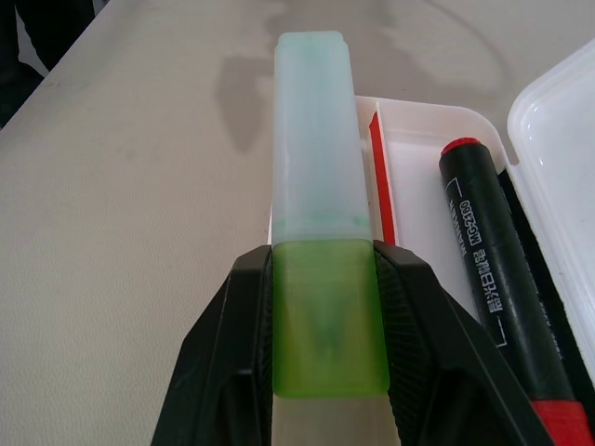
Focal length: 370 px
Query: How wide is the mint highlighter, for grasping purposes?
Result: Around 2.5cm.
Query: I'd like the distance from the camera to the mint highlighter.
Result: Around 7.9cm.
